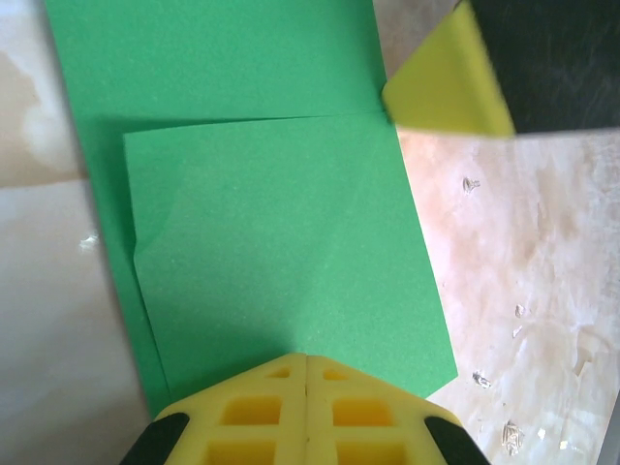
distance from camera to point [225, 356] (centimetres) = 8.5
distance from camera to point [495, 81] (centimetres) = 8.5
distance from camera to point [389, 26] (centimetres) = 12.9
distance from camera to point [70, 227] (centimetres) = 6.7
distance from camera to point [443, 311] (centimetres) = 13.9
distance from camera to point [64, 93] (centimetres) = 6.8
